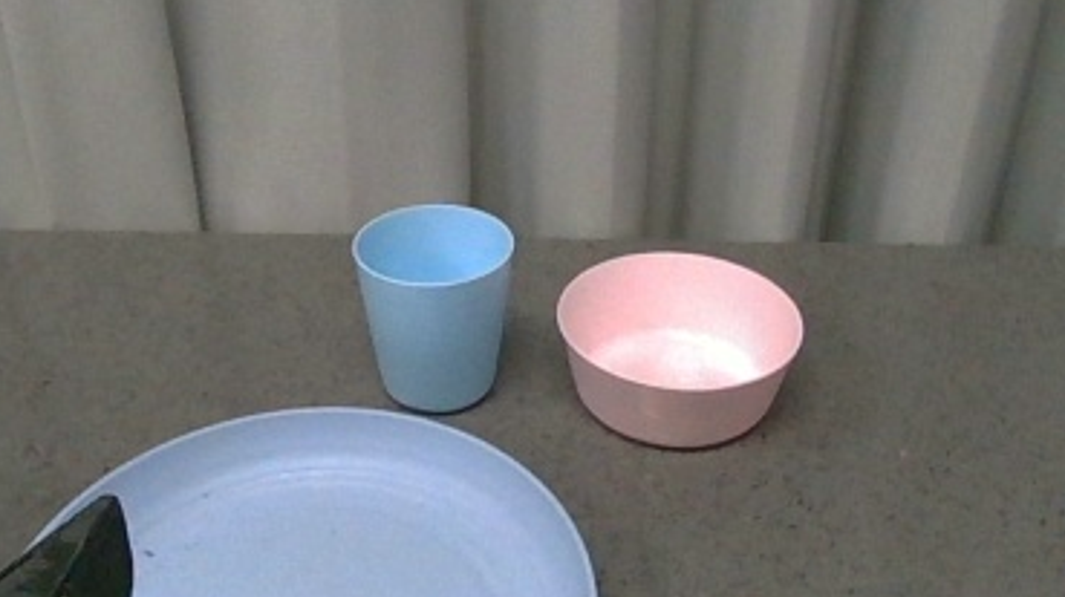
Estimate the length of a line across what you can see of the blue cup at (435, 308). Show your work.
Real span ≈ 6.7 cm
Opposite edges: (365, 308), (506, 308)
Apparent span = 506 - 365 = 141 px
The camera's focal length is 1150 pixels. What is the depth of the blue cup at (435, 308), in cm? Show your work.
Depth = focal length * real span / apparent span = 1150 * 6.7 / 141 = 54.6 cm
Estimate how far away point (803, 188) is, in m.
0.718
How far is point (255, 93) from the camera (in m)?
0.694
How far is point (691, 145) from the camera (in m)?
0.735
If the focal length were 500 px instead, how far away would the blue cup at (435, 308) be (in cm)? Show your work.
Depth = focal length * real span / apparent span = 500 * 6.7 / 141 = 23.8 cm
